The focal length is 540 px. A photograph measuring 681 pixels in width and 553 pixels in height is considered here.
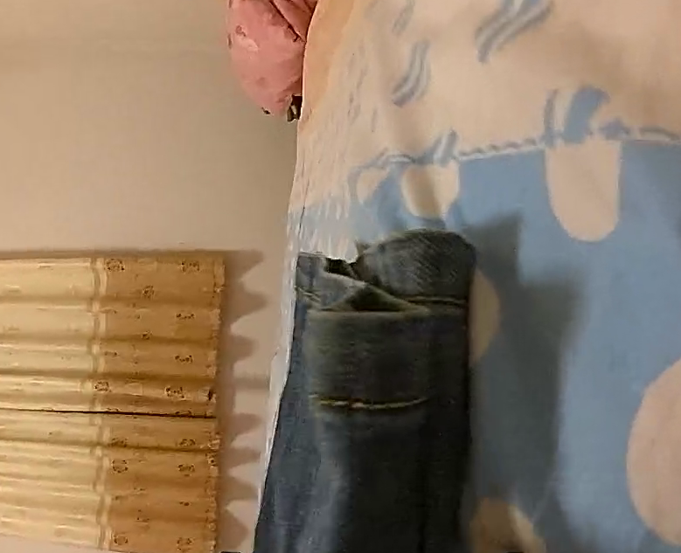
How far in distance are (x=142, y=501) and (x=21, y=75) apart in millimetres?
2264

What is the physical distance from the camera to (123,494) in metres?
2.32

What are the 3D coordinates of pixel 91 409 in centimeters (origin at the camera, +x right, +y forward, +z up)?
(-119.0, 229.7, -56.5)

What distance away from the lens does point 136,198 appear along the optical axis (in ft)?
7.70

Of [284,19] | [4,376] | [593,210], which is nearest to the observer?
[593,210]

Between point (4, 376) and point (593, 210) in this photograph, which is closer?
point (593, 210)

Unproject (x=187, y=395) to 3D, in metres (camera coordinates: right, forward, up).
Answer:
(-0.701, 2.334, -0.516)

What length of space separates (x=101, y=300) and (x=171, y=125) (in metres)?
0.86

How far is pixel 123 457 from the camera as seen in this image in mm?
2317

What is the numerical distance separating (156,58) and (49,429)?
1.84m

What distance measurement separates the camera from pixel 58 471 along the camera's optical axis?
2292mm

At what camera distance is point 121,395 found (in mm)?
2309

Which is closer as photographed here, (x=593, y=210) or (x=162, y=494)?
(x=593, y=210)

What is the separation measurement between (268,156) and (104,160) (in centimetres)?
77.0

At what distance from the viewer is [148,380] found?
2319 millimetres

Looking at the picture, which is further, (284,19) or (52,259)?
(52,259)

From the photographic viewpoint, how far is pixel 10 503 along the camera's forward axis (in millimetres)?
2268

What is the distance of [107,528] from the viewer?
232.1 centimetres

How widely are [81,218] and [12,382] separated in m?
0.86

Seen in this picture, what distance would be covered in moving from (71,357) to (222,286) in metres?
0.80

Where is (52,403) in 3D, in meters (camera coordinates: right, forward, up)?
(-1.399, 2.281, -0.527)

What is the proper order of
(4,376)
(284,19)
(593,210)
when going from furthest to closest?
(4,376)
(284,19)
(593,210)

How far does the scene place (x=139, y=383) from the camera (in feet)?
7.60
